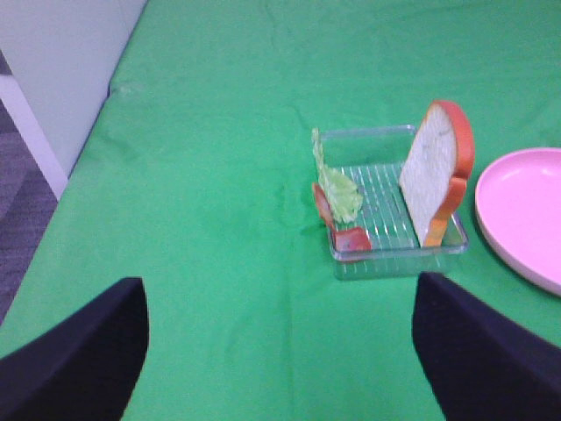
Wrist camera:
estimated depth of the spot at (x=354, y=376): 38.6 cm.
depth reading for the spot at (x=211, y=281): 46.1 cm.
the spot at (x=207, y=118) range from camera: 66.3 cm.
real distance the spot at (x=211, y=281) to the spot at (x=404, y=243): 21.5 cm.
